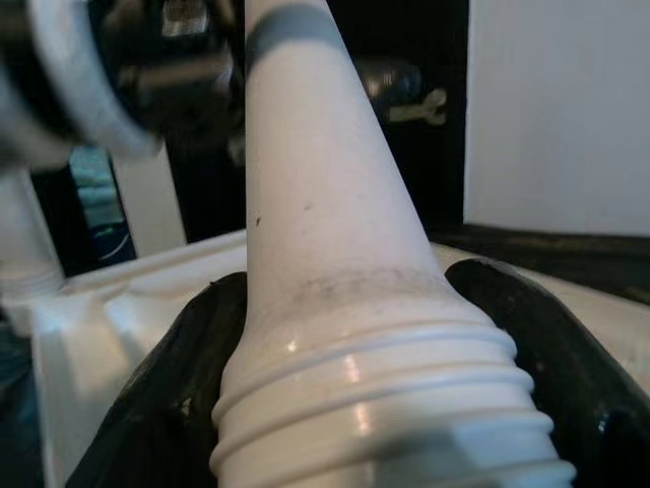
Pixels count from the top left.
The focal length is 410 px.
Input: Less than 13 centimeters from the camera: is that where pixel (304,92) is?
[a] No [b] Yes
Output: [b]
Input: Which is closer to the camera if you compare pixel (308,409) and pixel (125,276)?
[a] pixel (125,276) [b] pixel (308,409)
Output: [b]
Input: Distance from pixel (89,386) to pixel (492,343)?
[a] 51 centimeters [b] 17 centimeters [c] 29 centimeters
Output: [c]
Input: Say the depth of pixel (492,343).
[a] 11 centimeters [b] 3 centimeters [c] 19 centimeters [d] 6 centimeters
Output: [d]
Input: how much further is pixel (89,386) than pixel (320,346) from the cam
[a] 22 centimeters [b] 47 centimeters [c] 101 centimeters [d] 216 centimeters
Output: [a]
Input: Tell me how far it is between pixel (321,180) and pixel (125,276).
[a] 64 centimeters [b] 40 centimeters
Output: [b]
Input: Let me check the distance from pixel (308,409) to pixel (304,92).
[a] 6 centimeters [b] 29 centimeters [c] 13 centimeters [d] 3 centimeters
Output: [a]
